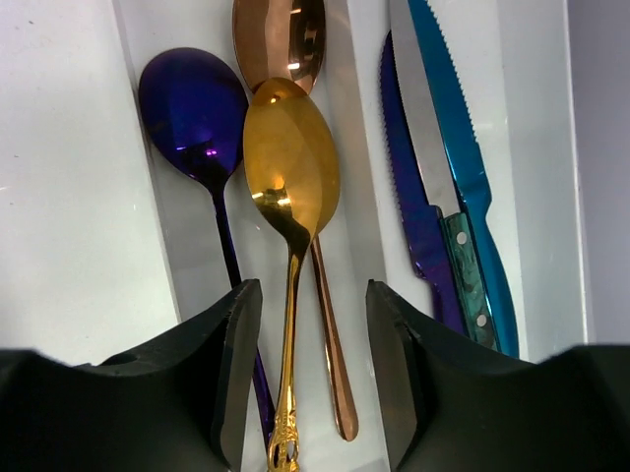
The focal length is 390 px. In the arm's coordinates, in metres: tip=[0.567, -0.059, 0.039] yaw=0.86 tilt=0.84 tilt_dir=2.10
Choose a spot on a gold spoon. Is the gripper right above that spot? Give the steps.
Gold spoon: pixel (291, 164)
Spot straight below the gripper: (301, 282)
Gap right in the image ≈ -0.006 m
Gap up in the image ≈ 0.047 m
Image right, in the arm's axes = (cos(yaw), sin(yaw)) = (cos(0.86), sin(0.86)) = (0.652, 0.758)
Image up, in the arm's axes = (-sin(yaw), cos(yaw)) = (-0.758, 0.652)
Move = gap right × image right + gap up × image up = -0.006 × (0.652, 0.758) + 0.047 × (-0.758, 0.652) = (-0.040, 0.026) m
Goal = tip + move = (0.567, -0.059) + (-0.040, 0.026) = (0.527, -0.033) m
Length of the move = √((-0.040)² + 0.026²) = 0.048 m
Lined up (within 0.02 m)? 0.048 ≥ 0.02, so no
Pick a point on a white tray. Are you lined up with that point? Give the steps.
White tray: pixel (99, 261)
Spot straight below the gripper: (301, 282)
Gap right in the image ≈ -0.077 m
Gap up in the image ≈ 0.011 m
Image right, in the arm's axes = (cos(yaw), sin(yaw)) = (cos(0.86), sin(0.86)) = (0.652, 0.758)
Image up, in the arm's axes = (-sin(yaw), cos(yaw)) = (-0.758, 0.652)
Move = gap right × image right + gap up × image up = -0.077 × (0.652, 0.758) + 0.011 × (-0.758, 0.652) = (-0.059, -0.051) m
Goal = tip + move = (0.567, -0.059) + (-0.059, -0.051) = (0.508, -0.110) m
Length of the move = √((-0.059)² + (-0.051)²) = 0.078 m
Lined up (within 0.02 m)? 0.078 ≥ 0.02, so no
